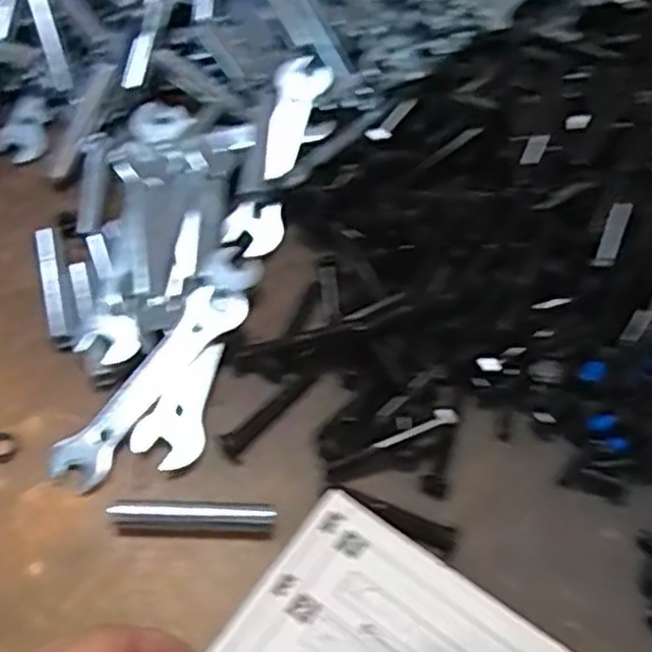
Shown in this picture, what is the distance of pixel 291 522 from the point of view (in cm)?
43.1

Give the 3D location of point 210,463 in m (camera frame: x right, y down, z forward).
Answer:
(-0.069, 0.081, 0.448)

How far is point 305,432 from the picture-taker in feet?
1.525

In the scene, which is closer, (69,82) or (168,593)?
(168,593)

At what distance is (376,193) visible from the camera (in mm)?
520

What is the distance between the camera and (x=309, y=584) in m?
0.394

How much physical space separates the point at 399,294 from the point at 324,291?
5.7 centimetres

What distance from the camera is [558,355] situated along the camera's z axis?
0.474 meters

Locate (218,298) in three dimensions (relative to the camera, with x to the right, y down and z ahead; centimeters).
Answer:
(-6.9, -1.7, 49.0)

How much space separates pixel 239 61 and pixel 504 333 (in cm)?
30.9

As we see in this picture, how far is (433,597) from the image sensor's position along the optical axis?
39.5 centimetres

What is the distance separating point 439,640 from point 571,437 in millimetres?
161

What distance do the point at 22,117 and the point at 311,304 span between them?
0.274 metres

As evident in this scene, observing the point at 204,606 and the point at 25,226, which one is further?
the point at 25,226

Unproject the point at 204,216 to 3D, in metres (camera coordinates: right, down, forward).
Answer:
(-0.084, -0.075, 0.536)

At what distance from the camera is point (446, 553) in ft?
1.413

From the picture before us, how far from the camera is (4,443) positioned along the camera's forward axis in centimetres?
44.2

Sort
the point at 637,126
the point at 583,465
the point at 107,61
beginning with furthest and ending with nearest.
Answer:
1. the point at 107,61
2. the point at 637,126
3. the point at 583,465

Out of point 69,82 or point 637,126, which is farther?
point 69,82

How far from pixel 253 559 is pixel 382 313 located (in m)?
0.172

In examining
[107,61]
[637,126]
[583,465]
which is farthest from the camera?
[107,61]

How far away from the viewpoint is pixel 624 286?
0.474 metres

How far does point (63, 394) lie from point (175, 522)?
0.378 ft
